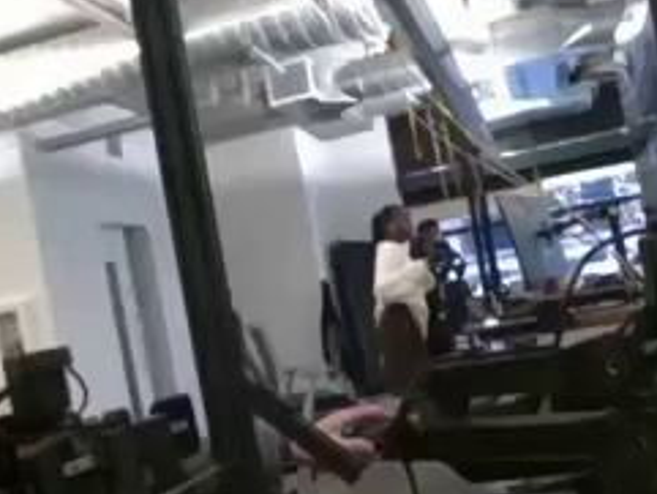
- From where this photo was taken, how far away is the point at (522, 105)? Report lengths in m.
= 4.992
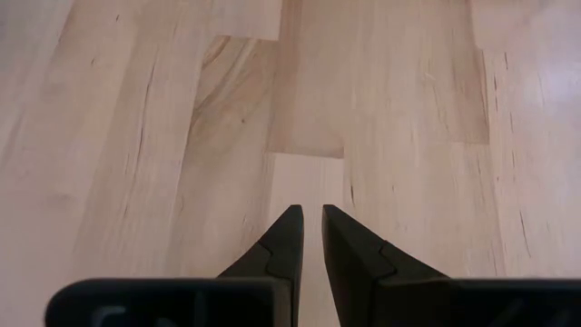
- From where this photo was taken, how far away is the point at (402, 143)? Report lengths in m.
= 0.177
